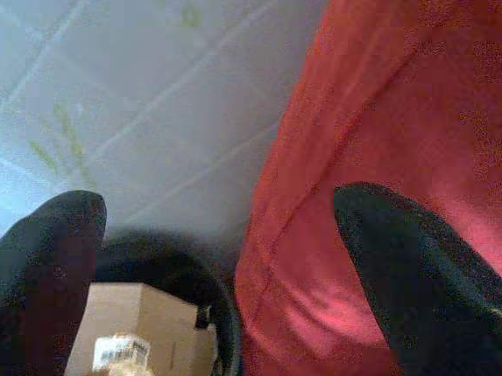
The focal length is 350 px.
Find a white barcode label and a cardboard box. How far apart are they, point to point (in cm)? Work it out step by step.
White barcode label: at (113, 349), depth: about 54.7 cm
Cardboard box: at (129, 308), depth: about 56.5 cm
Difference in the image plane: about 6.1 cm
Depth difference = 56.5 - 54.7 = 1.8 cm
Distance = sqrt(difference in the image plane^2 + depth difference^2) = sqrt(6.1^2 + 1.8^2) = 6.4 cm
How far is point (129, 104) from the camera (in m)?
0.373
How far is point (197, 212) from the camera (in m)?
0.512
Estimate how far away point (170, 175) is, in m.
0.457
